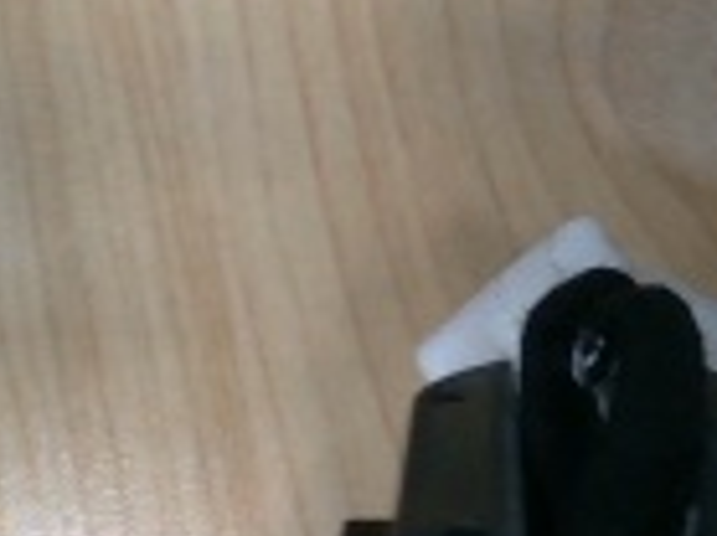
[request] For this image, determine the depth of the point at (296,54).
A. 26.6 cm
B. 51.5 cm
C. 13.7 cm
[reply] C
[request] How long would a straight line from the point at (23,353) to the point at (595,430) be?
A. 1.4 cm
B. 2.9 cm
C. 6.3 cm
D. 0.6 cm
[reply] C
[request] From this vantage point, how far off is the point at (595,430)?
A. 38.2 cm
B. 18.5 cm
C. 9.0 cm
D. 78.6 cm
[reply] C
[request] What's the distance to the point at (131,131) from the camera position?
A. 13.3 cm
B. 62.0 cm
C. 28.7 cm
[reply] A
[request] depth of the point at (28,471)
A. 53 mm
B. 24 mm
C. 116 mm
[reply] C
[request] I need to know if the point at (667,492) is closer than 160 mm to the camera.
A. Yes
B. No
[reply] A
